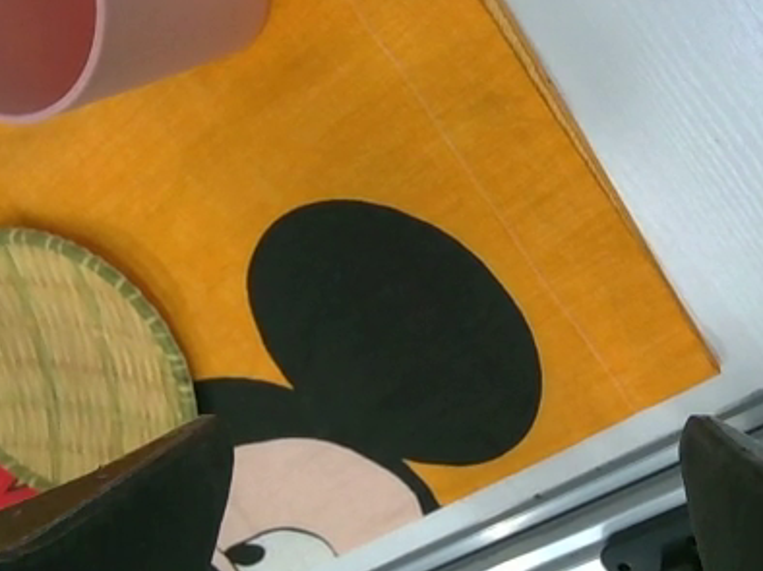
is the gripper right of the round woven tray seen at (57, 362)
(yes/no)
=> yes
how far ahead of the gripper tips is the round woven tray along its axis
In inches, please.
=> 7.5 inches
